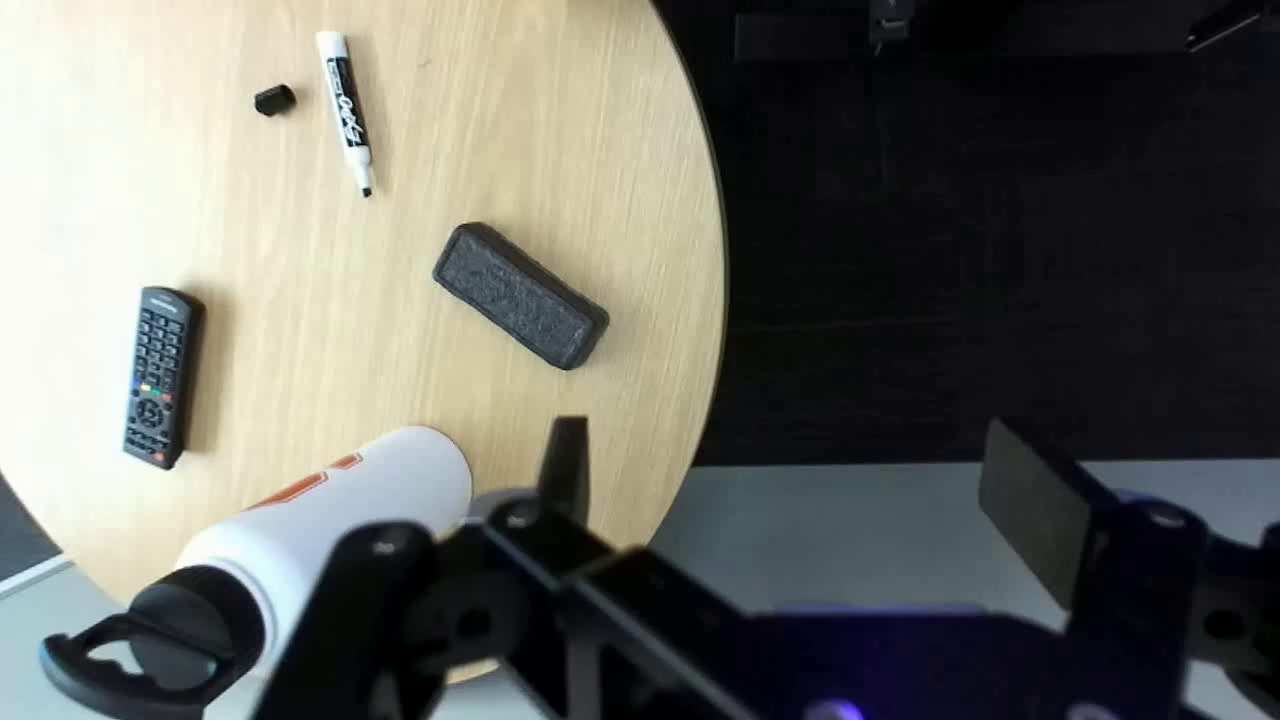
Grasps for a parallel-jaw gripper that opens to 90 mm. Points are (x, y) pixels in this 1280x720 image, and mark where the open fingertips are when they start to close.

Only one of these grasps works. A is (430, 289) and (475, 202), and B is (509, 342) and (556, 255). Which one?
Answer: B

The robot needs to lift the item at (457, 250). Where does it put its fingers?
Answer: [[493, 329], [547, 249]]

